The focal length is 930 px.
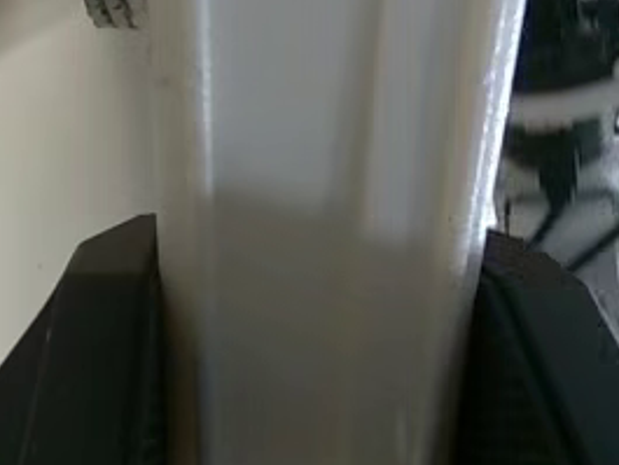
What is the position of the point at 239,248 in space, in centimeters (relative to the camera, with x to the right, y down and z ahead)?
(-0.6, 0.1, 7.3)

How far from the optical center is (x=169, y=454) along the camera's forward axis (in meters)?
0.083

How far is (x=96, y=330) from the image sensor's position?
0.228 feet

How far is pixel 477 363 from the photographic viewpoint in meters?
0.077

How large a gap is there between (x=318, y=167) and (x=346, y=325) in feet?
0.044

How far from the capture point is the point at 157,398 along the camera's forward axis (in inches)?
2.81

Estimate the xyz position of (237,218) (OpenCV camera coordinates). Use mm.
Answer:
(-6, -1, 72)

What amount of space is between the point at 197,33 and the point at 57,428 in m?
0.031

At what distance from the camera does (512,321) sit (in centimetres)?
7.3

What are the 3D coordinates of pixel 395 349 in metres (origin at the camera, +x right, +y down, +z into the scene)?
(0.007, 0.009, 0.076)

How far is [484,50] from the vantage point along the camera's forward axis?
0.070 m

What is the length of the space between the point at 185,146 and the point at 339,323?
19 millimetres

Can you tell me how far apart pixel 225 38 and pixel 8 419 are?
0.107 ft

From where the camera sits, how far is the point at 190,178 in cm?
7.1

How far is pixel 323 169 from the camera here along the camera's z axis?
0.234 feet

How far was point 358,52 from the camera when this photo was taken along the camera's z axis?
0.230 feet
